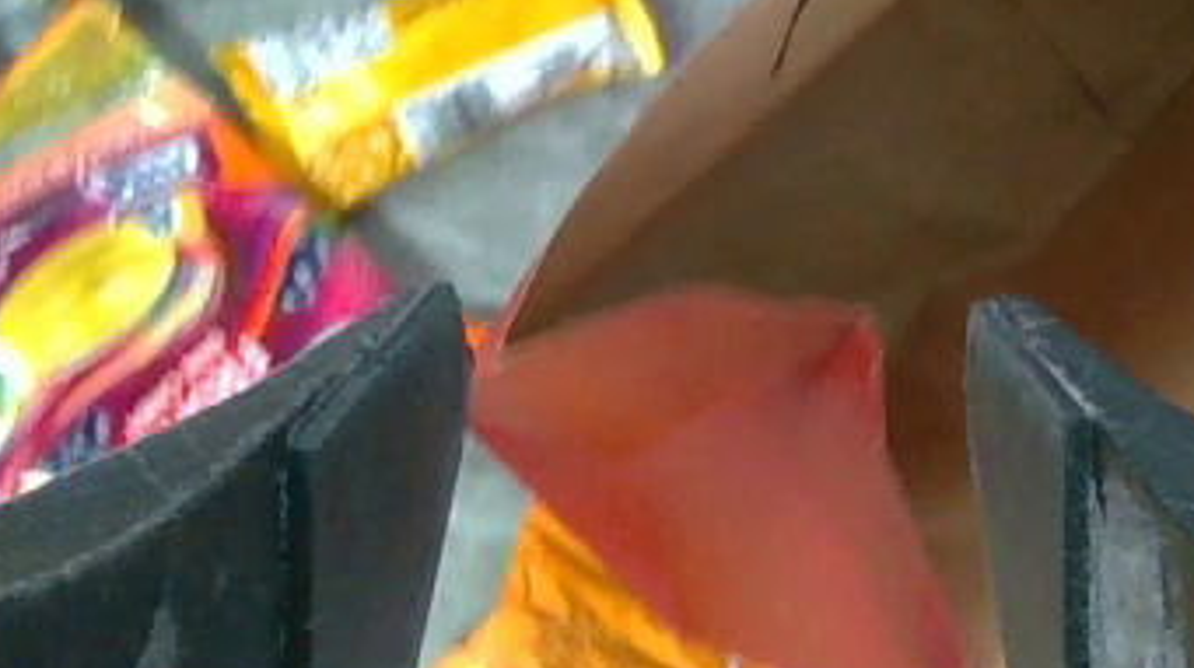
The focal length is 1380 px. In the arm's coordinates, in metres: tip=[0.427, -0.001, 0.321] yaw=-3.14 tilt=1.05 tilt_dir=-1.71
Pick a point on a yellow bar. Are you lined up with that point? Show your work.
Yellow bar: at (446, 50)
Where the gripper would land, going straight down: (524, 335)
Gap right in the image: about -0.029 m
Gap up in the image: about 0.088 m
Image right, in the arm's axes = (cos(yaw), sin(yaw)) = (cos(-3.14), sin(-3.14)) = (-1.000, -0.002)
Image up, in the arm's axes = (-sin(yaw), cos(yaw)) = (0.002, -1.000)
Move = gap right * image right + gap up * image up = -0.029 * (-1.000, -0.002) + 0.088 * (0.002, -1.000) = (0.029, -0.088) m
New position = tip + move = (0.427, -0.001) + (0.029, -0.088) = (0.456, -0.089) m
Distance to move = sqrt(0.029^2 + (-0.088)^2) = 0.093 m
Lined up (within 0.02 m)? 0.093 >= 0.02, so no
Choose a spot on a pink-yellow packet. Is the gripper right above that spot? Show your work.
Pink-yellow packet: at (61, 299)
Where the gripper would land, going straight down: (524, 335)
Gap right in the image: about -0.134 m
Gap up in the image: about 0.008 m
Image right, in the arm's axes = (cos(yaw), sin(yaw)) = (cos(-3.14), sin(-3.14)) = (-1.000, -0.002)
Image up, in the arm's axes = (-sin(yaw), cos(yaw)) = (0.002, -1.000)
Move = gap right * image right + gap up * image up = -0.134 * (-1.000, -0.002) + 0.008 * (0.002, -1.000) = (0.134, -0.008) m
New position = tip + move = (0.427, -0.001) + (0.134, -0.008) = (0.561, -0.009) m
Distance to move = sqrt(0.134^2 + (-0.008)^2) = 0.134 m
Lined up (within 0.02 m)? 0.134 >= 0.02, so no
